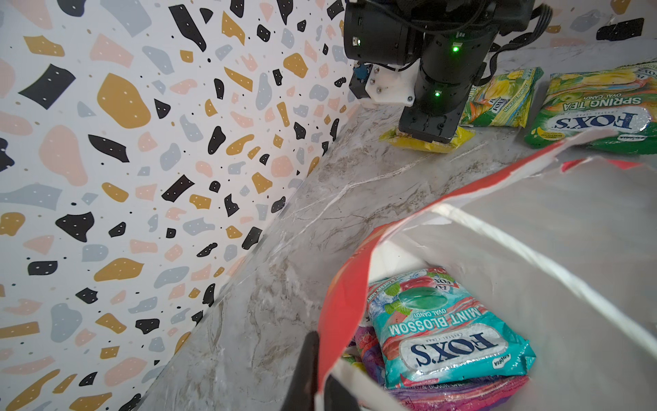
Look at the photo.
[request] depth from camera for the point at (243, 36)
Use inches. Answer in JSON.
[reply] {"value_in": 16.2}
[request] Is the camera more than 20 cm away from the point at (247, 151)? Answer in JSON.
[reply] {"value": true}
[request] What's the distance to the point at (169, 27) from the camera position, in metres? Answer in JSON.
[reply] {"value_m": 0.343}
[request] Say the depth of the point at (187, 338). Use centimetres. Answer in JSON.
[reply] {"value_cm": 51.2}
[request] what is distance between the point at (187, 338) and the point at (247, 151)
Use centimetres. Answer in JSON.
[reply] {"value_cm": 40.9}
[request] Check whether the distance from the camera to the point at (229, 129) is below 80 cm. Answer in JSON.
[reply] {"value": true}
